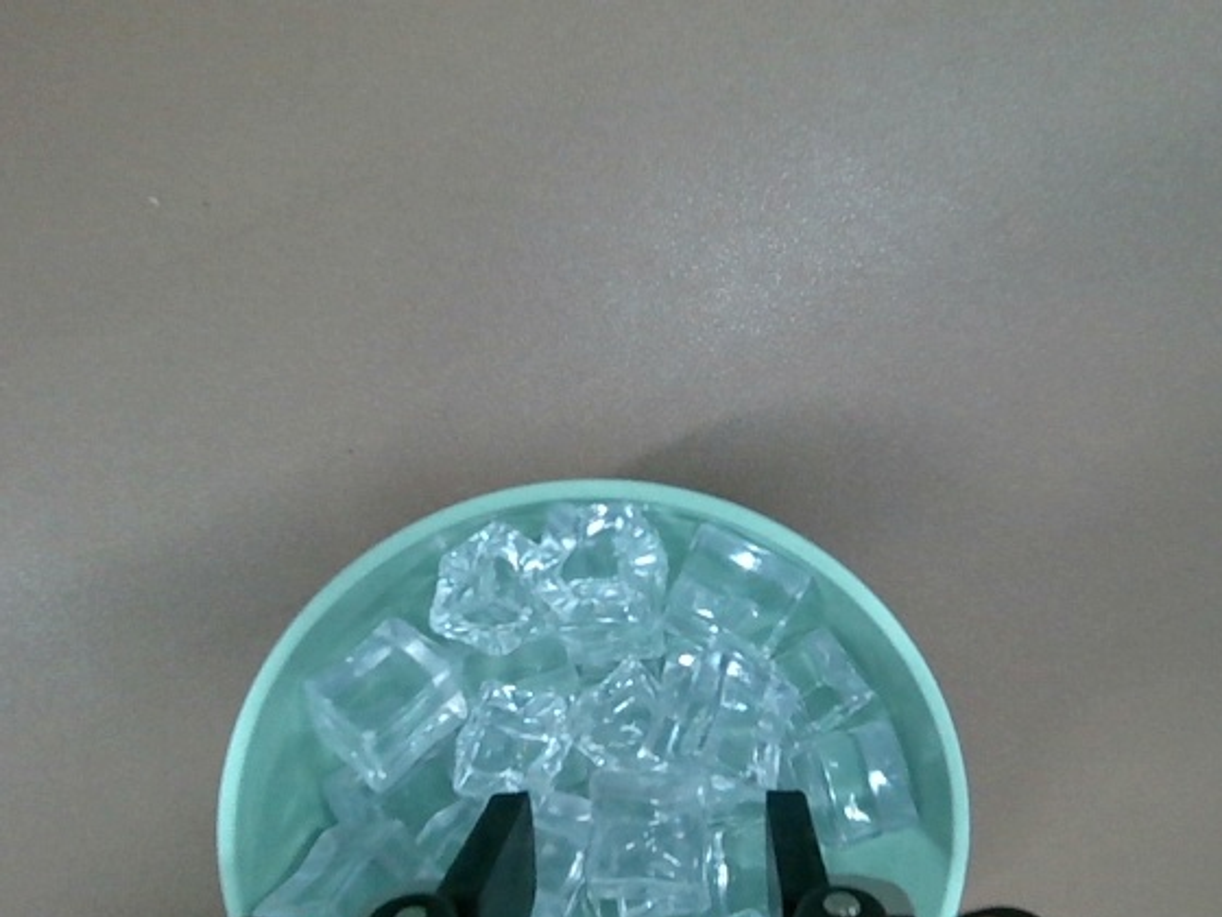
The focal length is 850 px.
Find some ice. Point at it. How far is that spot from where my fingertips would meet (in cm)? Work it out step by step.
Where the fingertips would meet: pixel (647, 835), depth ≈ 16.4 cm
Ice: pixel (389, 699), depth ≈ 16.5 cm
Forward = object depth − fingertip depth = 16.5 − 16.4 = 0.1 cm
Right of the fingertips ≈ -5.1 cm
Down from the fingertips ≈ -2.6 cm
Distance = √(forward² + right² + down²) = √(0.1² + (-5.1)² + (-2.6)²) = 5.7 cm
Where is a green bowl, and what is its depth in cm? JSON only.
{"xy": [273, 813], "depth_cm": 15.6}
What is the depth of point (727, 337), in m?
0.191
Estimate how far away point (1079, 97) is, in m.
0.187
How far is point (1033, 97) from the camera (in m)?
0.187
